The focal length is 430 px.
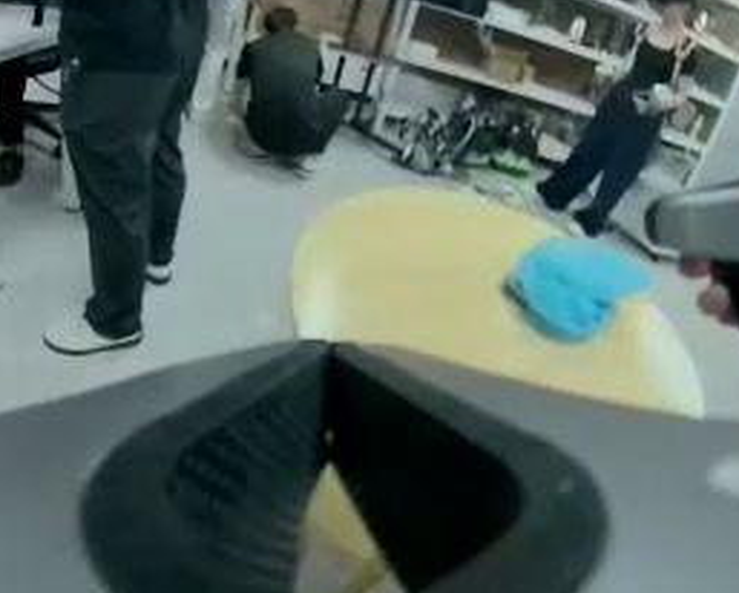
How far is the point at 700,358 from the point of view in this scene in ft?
6.324

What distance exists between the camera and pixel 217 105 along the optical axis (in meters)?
2.534

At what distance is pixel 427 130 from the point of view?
8.032 feet

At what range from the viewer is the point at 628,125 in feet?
6.873

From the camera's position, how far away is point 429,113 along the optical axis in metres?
2.489

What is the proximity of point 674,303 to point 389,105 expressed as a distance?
7.739ft

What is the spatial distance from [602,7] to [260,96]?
2.897 meters

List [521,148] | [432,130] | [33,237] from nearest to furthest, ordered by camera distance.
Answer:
[33,237]
[432,130]
[521,148]

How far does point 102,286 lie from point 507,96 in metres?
3.197

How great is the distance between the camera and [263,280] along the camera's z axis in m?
1.535

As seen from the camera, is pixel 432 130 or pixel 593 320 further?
pixel 432 130

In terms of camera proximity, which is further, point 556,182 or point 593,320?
point 556,182

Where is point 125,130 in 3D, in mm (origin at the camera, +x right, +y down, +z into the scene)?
(-484, -297, 729)

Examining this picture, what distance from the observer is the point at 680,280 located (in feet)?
8.201

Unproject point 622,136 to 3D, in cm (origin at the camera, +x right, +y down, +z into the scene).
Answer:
(142.9, -77.9, 215.0)

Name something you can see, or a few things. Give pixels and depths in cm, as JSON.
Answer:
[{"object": "blue trash", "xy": [579, 280], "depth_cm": 55.0}]

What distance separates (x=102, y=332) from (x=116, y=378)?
0.413 ft

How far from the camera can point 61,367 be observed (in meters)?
1.035
